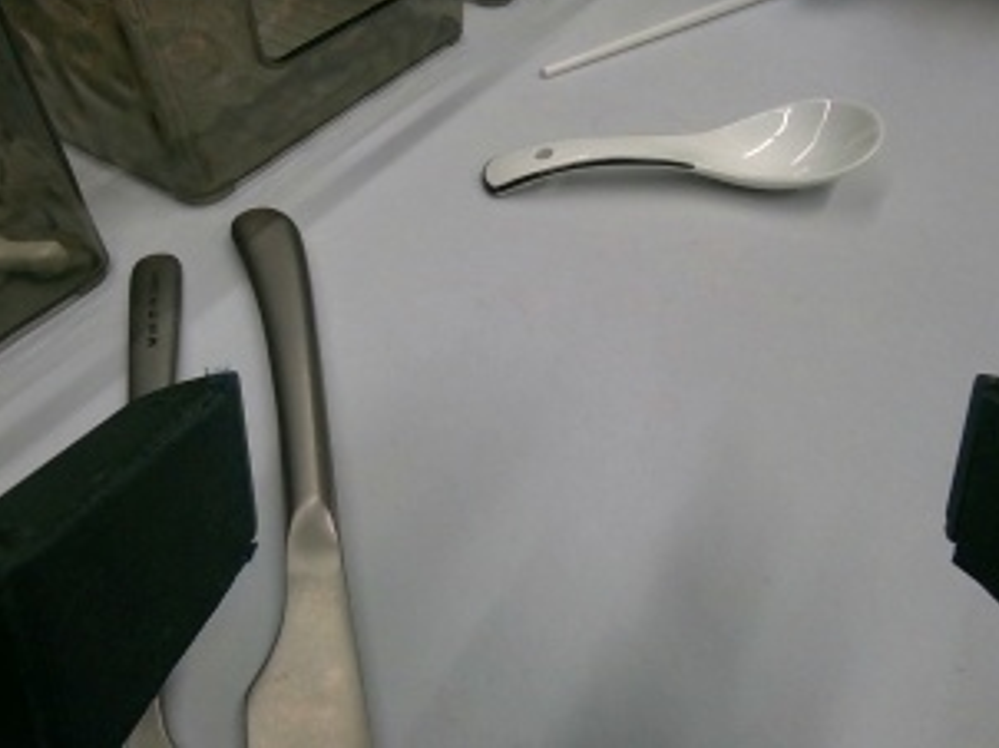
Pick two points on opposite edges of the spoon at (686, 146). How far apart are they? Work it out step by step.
True size ≈ 12.1 cm
Endpoints: (516, 150), (880, 142)
Size in pixels = √((880 − 516)² + (150 − 142)²) = 364 px
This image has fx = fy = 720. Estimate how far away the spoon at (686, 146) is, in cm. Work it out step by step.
Distance from the camera = focal length × true size ÷ size in pixels = 720 × 12.1 ÷ 364 = 23.9 cm
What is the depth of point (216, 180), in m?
0.22
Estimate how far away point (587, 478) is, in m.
0.17
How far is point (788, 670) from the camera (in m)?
0.14
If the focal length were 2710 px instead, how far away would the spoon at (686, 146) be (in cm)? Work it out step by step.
Distance from the camera = focal length × true size ÷ size in pixels = 2710 × 12.1 ÷ 364 = 90.1 cm
